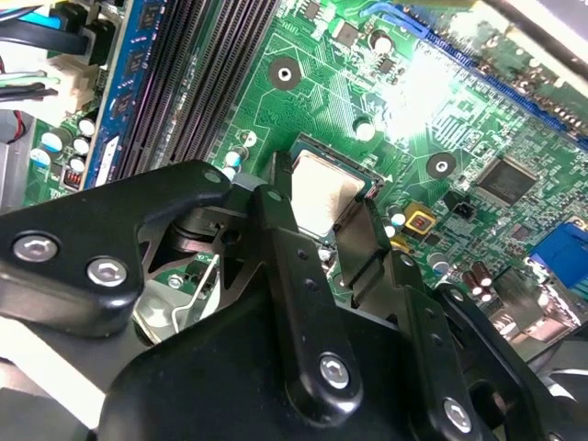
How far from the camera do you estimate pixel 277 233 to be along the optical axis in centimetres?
9.3

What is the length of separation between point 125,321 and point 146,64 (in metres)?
0.098

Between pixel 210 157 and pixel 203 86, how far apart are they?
3.0 centimetres

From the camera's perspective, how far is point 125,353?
63mm

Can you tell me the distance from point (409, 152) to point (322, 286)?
9.2cm

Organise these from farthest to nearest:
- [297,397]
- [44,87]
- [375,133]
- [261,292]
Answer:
[375,133] → [44,87] → [261,292] → [297,397]

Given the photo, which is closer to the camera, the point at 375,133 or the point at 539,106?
the point at 539,106

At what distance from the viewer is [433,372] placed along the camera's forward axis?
76 millimetres

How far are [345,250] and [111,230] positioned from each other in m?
0.098

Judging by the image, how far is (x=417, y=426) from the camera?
0.221 ft

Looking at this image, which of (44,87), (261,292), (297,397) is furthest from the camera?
(44,87)

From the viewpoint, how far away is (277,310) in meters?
0.075

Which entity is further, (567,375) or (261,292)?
(567,375)

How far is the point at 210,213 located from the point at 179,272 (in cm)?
9.6

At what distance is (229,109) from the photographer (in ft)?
0.472

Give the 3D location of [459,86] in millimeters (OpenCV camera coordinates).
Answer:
(63, -50, 137)

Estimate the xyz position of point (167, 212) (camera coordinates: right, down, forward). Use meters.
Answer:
(-0.030, -0.001, 0.088)

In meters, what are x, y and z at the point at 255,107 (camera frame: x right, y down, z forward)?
(-0.015, -0.044, 0.144)

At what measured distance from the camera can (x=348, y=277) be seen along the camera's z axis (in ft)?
0.453

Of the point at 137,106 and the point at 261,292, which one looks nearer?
the point at 261,292

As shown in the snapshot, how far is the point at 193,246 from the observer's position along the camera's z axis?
108 millimetres

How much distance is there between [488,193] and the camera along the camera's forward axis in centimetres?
16.1

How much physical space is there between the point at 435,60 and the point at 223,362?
0.126m
